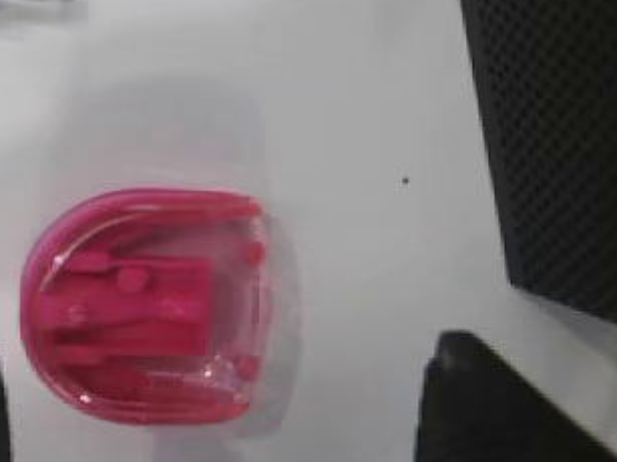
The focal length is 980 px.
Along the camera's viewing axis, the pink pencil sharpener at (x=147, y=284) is 15.8 cm out.
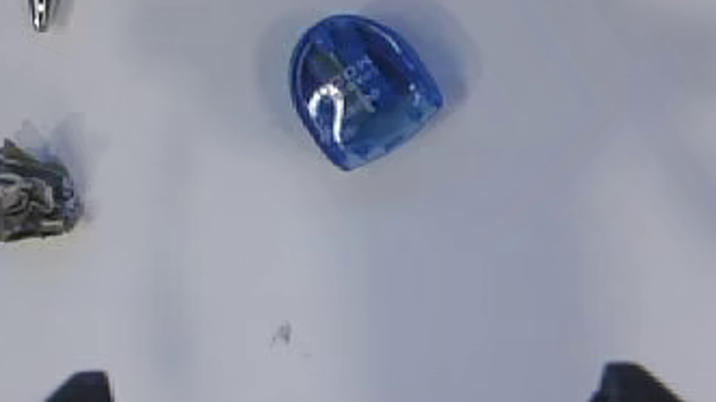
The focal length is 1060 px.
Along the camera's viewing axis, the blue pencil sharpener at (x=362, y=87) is 29.2 cm out.
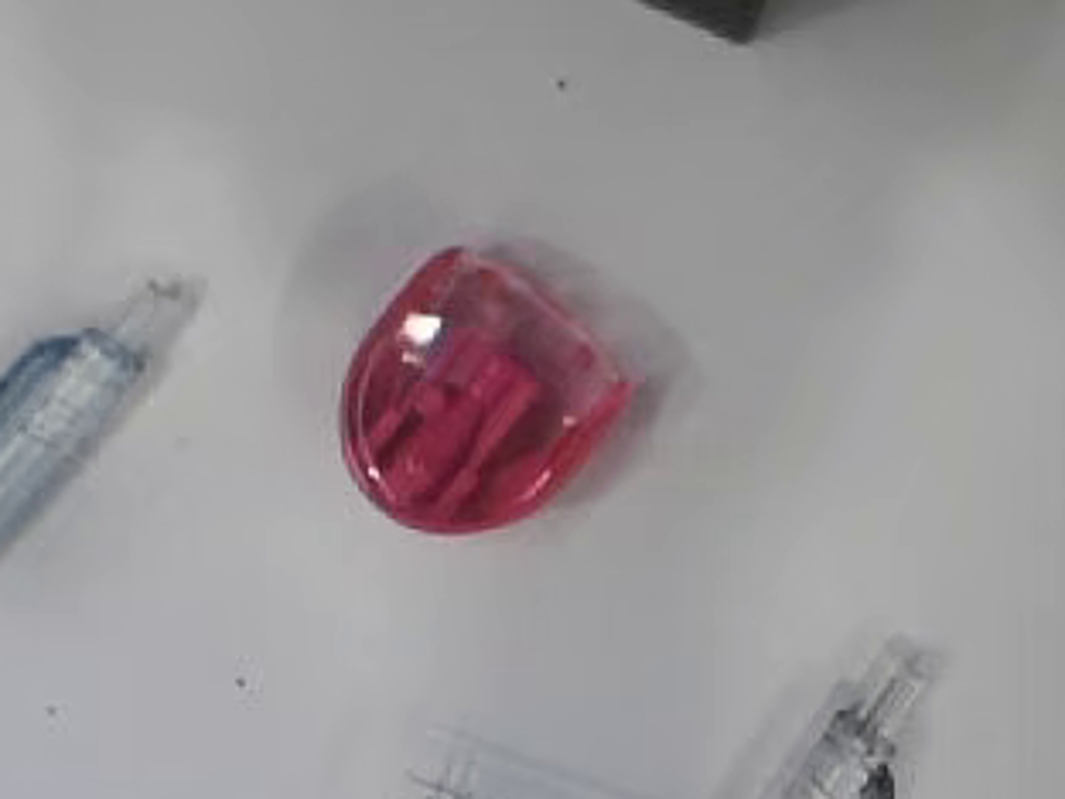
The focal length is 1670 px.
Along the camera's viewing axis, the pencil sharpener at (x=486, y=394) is 24.9 cm out.
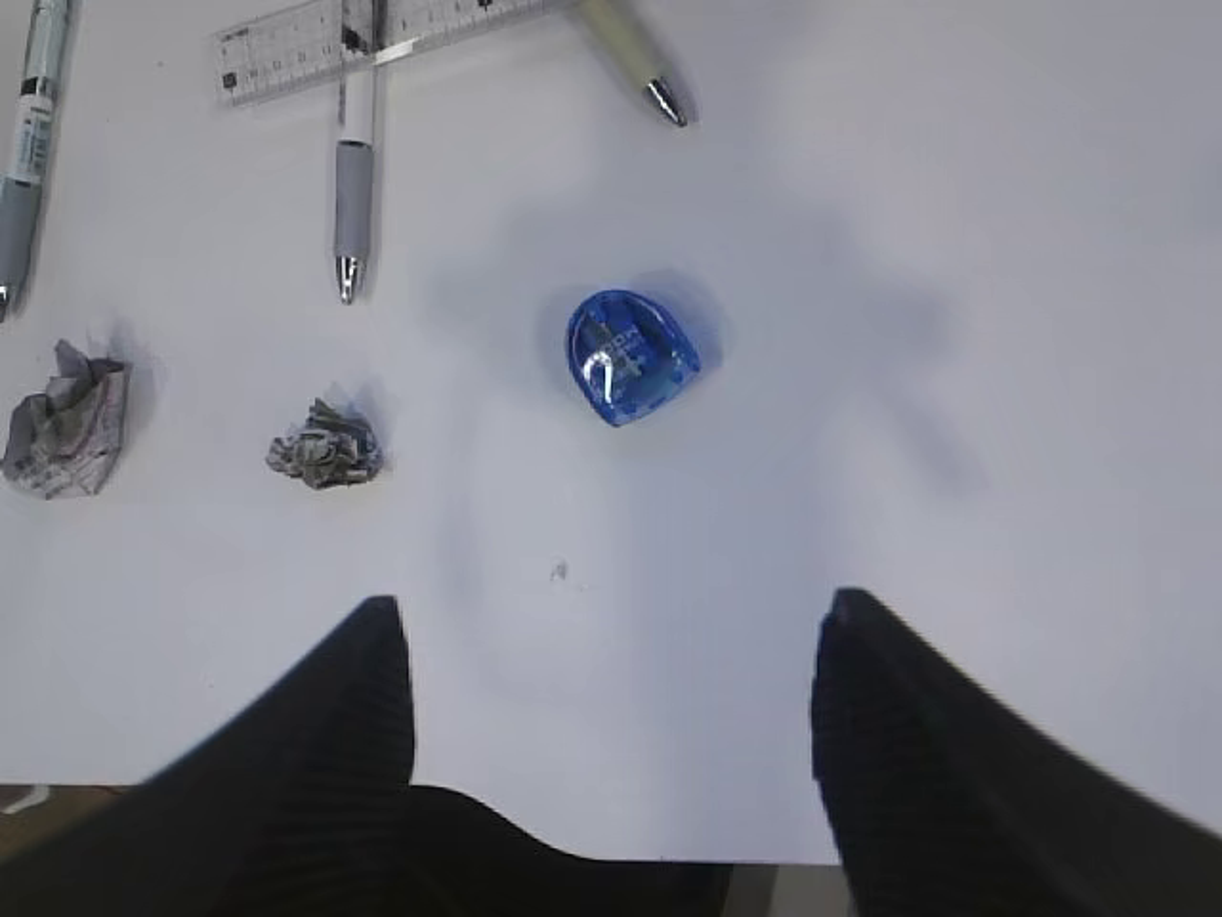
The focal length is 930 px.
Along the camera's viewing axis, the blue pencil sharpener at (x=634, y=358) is 29.2 cm out.
